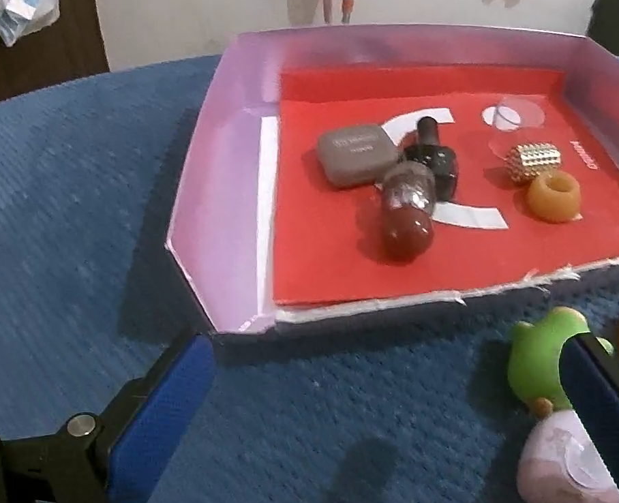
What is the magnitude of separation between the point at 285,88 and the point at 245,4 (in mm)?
1102

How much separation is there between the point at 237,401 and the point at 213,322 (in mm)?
36

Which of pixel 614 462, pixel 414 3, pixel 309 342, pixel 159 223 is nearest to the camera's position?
pixel 614 462

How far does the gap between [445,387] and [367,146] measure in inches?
6.12

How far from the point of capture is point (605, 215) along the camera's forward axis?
0.732 feet

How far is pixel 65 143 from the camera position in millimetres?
329

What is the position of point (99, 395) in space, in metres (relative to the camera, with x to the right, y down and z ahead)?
(-0.103, 0.069, 0.176)

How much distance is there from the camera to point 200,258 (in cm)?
17.7

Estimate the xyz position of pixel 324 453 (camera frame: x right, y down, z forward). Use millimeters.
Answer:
(3, 81, 156)

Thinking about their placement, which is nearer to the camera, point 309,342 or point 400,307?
point 400,307

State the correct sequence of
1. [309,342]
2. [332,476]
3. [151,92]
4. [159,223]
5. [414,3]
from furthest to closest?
[414,3] → [151,92] → [159,223] → [309,342] → [332,476]

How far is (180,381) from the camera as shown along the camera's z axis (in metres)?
0.096

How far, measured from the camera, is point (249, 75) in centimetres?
31.1

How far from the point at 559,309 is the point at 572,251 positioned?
7.7cm

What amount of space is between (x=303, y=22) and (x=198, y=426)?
1.349 meters

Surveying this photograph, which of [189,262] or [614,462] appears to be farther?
[189,262]

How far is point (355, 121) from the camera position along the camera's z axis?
0.308 metres

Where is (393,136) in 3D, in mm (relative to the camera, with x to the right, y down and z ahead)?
(59, -83, 293)

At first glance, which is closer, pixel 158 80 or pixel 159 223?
pixel 159 223

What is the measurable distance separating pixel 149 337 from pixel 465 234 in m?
0.179

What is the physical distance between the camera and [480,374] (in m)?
0.171

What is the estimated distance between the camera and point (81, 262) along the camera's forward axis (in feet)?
0.763

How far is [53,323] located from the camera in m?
0.204
